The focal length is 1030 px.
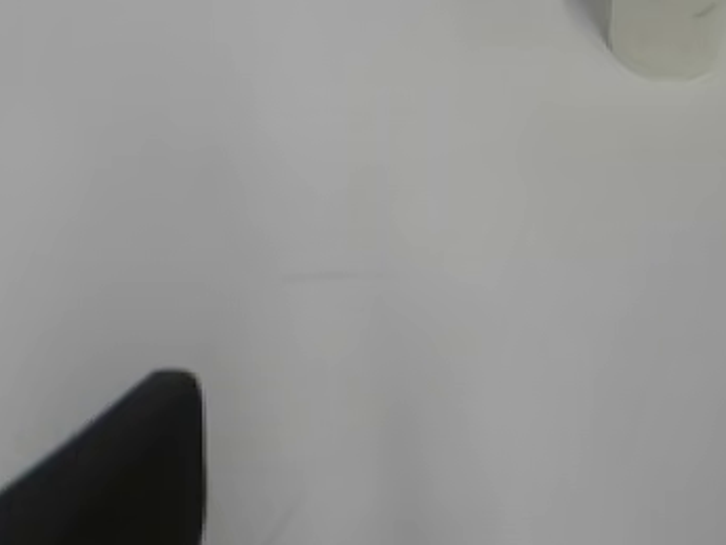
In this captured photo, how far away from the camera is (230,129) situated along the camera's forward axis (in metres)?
0.447

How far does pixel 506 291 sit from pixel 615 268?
0.045 m

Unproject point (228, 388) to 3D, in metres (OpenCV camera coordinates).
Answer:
(-0.046, 0.040, 0.378)

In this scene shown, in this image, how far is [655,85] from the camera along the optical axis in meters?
0.457

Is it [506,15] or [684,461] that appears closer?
[684,461]

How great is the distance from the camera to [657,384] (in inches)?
14.66

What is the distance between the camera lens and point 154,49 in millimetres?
476

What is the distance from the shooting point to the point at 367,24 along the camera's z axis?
48.4cm

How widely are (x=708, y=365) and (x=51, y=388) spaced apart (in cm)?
23.2

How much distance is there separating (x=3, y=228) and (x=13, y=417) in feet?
0.272

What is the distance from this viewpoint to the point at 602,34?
477 mm

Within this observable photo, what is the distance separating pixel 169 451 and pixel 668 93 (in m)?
0.396

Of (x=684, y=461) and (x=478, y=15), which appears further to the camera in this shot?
(x=478, y=15)

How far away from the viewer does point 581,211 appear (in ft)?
1.369

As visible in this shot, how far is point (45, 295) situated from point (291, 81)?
0.139 metres

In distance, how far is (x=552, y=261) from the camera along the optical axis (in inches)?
15.90

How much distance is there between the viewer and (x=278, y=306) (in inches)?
15.60

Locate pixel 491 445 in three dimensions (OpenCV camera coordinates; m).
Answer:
(0.044, 0.059, 0.362)

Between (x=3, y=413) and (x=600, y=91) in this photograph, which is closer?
(x=3, y=413)

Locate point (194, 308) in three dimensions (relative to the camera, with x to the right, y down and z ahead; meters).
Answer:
(-0.061, 0.012, 0.397)
